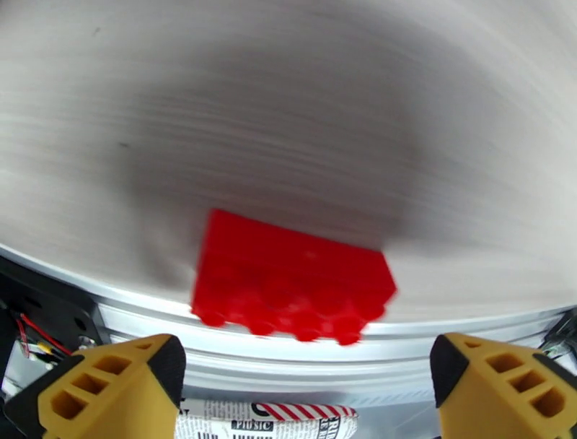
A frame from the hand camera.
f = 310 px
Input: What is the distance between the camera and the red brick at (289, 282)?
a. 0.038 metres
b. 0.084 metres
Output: b
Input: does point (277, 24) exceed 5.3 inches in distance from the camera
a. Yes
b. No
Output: b
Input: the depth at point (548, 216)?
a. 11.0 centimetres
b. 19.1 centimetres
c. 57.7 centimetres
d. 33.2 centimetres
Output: a
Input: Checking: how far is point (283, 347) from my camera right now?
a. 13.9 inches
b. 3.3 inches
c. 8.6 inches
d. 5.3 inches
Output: d
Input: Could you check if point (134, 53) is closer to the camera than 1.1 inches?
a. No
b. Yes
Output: a
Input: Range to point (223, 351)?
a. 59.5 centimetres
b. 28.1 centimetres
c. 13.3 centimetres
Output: c
